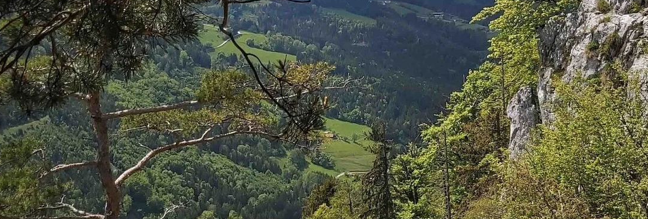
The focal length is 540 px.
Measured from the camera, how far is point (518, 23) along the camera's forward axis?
2484 centimetres

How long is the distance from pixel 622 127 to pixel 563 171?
1782 millimetres

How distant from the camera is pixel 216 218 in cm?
1019

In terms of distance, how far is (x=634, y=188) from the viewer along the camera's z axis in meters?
10.7

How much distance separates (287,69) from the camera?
554cm

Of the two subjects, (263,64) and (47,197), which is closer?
(263,64)

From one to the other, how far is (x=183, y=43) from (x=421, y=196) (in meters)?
23.5

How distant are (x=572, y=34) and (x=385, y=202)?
37.6ft

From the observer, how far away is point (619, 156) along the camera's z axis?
11.4 m

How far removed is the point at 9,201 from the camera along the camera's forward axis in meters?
8.45

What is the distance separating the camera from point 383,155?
2527cm

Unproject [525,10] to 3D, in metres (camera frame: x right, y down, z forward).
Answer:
(9.40, -4.64, 23.99)

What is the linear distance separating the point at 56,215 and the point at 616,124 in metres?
11.7

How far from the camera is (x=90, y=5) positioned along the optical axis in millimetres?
4333

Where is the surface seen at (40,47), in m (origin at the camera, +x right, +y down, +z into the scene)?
(-2.54, -0.57, 5.38)

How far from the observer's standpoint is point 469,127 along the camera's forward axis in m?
28.5

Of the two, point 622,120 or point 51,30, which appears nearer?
point 51,30

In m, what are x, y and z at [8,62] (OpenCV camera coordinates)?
(-2.37, -0.36, 4.53)

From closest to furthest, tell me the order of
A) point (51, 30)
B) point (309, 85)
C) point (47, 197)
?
point (51, 30), point (309, 85), point (47, 197)

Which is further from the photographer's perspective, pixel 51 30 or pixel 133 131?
pixel 133 131

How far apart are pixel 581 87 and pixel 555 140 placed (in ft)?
9.61

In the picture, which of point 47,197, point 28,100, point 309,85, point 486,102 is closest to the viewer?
point 28,100

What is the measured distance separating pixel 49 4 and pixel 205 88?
14.0 feet
